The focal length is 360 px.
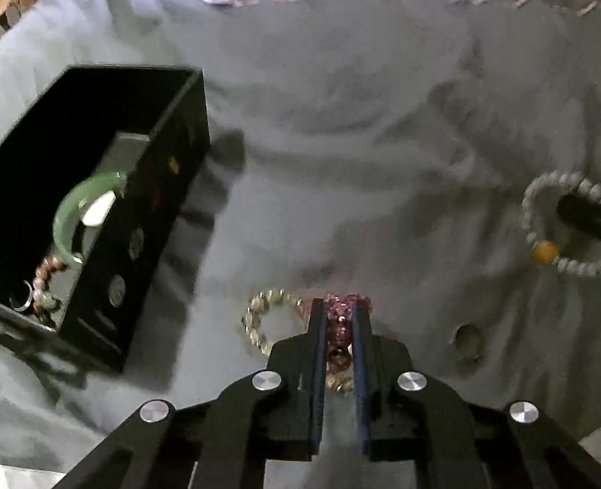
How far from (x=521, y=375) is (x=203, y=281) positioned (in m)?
0.176

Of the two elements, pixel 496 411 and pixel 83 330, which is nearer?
pixel 496 411

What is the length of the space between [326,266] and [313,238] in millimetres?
18

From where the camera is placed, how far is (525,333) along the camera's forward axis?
16.5 cm

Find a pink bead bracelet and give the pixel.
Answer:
(342, 334)

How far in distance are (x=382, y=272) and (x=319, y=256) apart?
0.113 ft

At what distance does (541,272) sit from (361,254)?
0.114m

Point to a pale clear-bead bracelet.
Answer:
(254,315)

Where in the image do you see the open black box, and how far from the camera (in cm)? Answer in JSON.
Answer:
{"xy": [71, 214], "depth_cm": 19.7}

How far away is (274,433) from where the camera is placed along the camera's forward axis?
2.72 inches

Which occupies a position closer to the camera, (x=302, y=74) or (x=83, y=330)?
(x=83, y=330)

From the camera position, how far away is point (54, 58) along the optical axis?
9.82 inches

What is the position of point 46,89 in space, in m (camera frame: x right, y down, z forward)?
(-0.179, -0.101, 0.184)

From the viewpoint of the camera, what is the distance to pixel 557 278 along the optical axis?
0.590 feet

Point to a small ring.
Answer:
(469, 339)

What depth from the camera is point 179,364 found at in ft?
0.533

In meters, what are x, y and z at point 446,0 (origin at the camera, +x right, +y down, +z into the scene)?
(0.185, -0.325, 0.368)

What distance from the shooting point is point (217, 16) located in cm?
34.0

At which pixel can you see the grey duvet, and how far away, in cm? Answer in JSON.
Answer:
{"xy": [374, 144], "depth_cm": 23.2}

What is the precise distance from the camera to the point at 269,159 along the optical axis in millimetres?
229

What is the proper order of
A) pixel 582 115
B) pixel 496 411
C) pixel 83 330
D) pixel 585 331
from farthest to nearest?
1. pixel 582 115
2. pixel 585 331
3. pixel 83 330
4. pixel 496 411

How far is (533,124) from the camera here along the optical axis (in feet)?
0.767
